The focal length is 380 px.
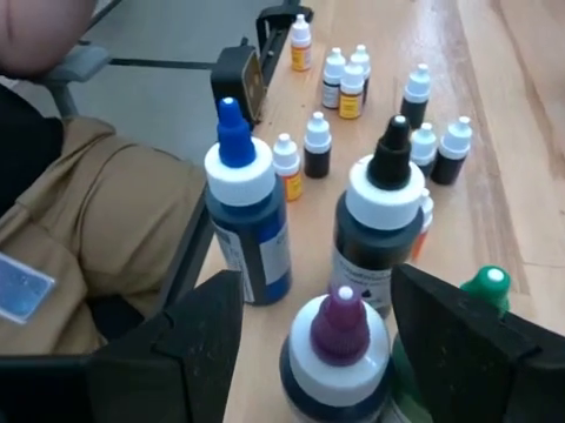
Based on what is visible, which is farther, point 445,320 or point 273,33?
point 273,33

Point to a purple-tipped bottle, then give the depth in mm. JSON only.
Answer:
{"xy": [339, 341], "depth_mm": 97}

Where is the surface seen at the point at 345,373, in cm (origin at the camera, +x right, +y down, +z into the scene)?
(1.7, 4.3, 10.1)

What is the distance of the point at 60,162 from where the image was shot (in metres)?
0.526

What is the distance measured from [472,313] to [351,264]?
3.33 inches

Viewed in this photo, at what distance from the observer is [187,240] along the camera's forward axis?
0.245 m

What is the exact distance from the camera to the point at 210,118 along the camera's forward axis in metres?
1.694

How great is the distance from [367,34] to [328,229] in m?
0.263

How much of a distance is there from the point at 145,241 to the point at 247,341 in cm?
35.1

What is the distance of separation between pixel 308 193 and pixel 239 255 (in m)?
0.103

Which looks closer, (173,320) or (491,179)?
(173,320)

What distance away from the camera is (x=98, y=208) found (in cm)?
50.9

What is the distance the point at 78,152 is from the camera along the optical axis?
547mm

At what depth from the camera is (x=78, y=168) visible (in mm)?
531

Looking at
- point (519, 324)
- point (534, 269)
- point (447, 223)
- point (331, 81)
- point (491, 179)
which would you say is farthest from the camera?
point (331, 81)

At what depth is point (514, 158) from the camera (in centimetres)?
27.5

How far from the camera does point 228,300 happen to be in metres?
0.086

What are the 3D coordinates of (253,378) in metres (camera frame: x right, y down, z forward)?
(-0.014, 0.083, 0.187)
